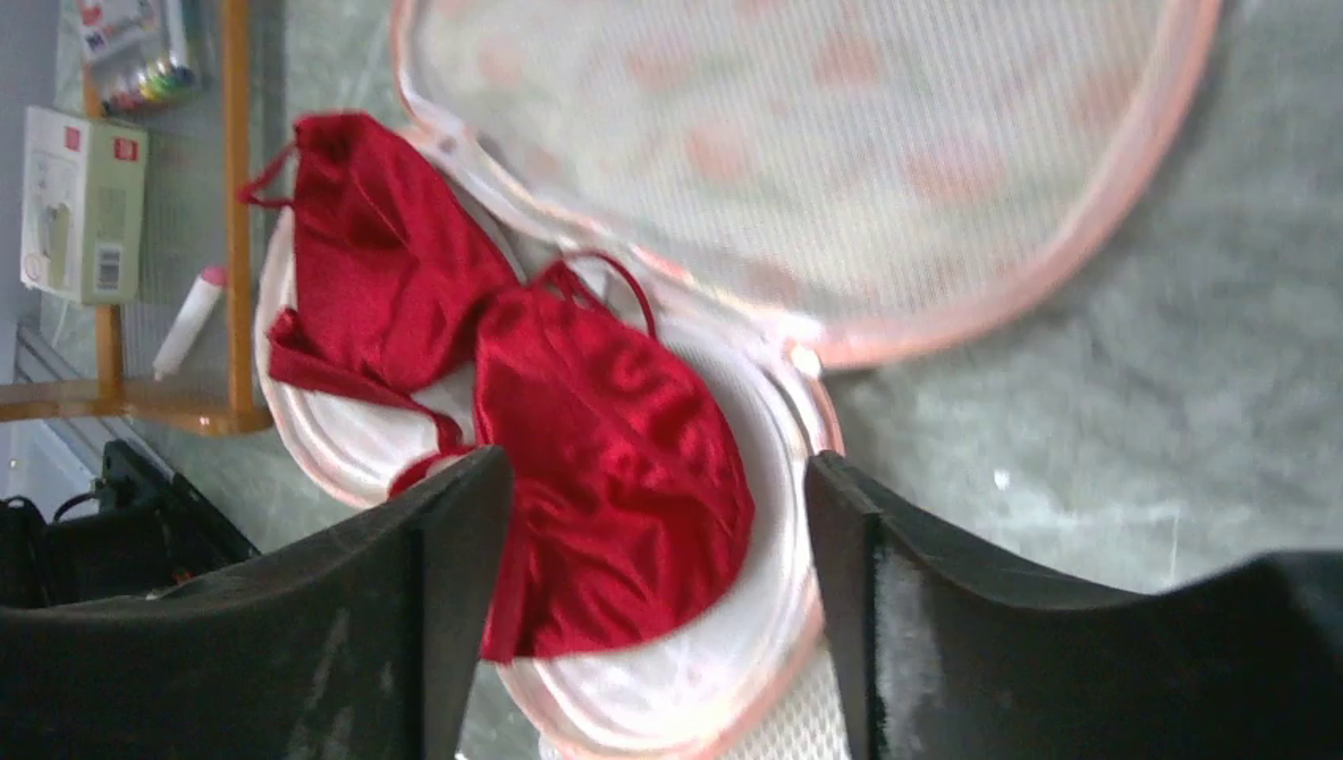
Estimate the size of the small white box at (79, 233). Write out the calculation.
Real span ~ 11.1 cm
Edges: (75, 302), (88, 119)
Apparent span = sqrt((88 - 75)**2 + (302 - 119)**2) = 183 px
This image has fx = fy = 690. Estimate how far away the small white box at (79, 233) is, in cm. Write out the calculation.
Depth = focal length * real span / apparent span = 690 * 11.1 / 183 = 41.9 cm
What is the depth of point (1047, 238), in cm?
20.1
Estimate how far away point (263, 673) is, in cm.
6.1
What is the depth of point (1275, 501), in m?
0.179
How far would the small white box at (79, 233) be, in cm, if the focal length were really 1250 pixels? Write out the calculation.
Depth = focal length * real span / apparent span = 1250 * 11.1 / 183 = 75.8 cm
